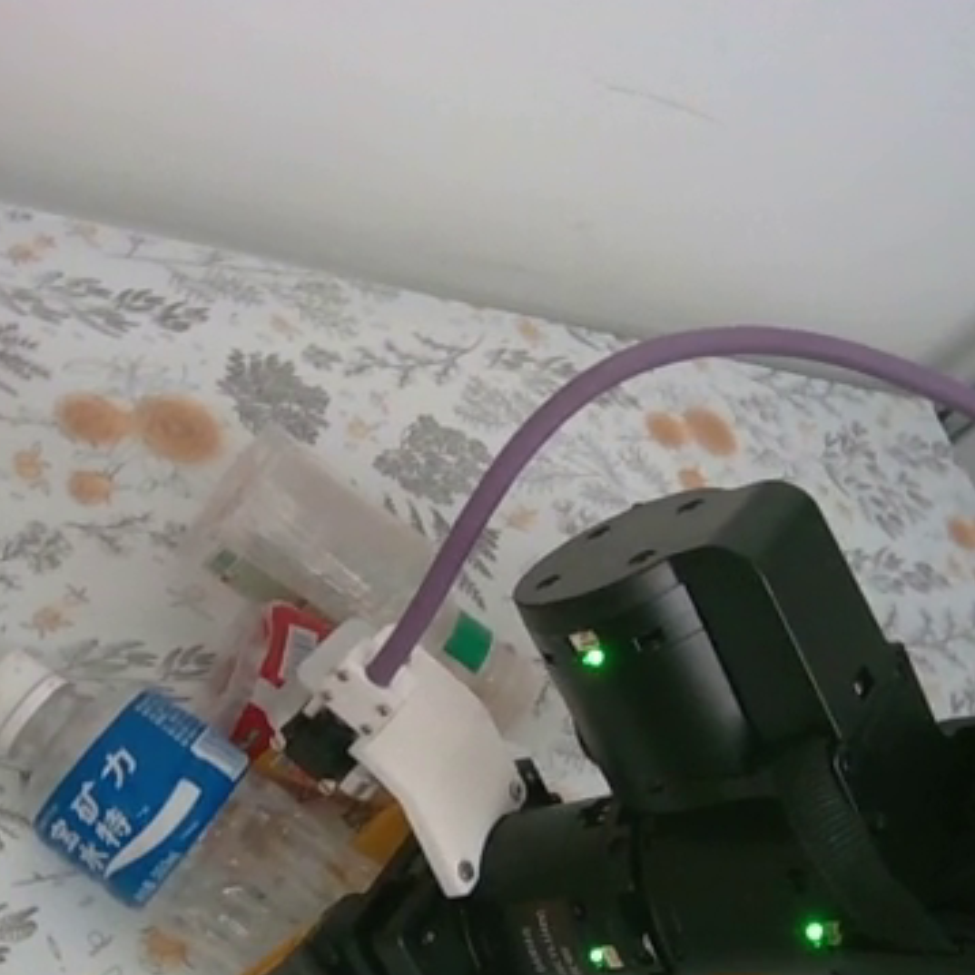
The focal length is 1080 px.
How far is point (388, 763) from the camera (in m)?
0.295
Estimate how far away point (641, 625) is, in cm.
23.0
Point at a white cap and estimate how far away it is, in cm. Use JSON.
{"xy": [14, 687], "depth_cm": 36.0}
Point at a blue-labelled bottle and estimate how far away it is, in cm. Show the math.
Location: (142, 796)
Edges: (100, 878), (211, 730)
Span in pixels = √((211 − 100)² + (878 − 730)²) = 185 px
Real span ≈ 5.9 cm
Distance from the camera = focal length × real span ÷ span in pixels = 1080 × 5.9 ÷ 185 = 34.4 cm
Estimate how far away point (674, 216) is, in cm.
69.3
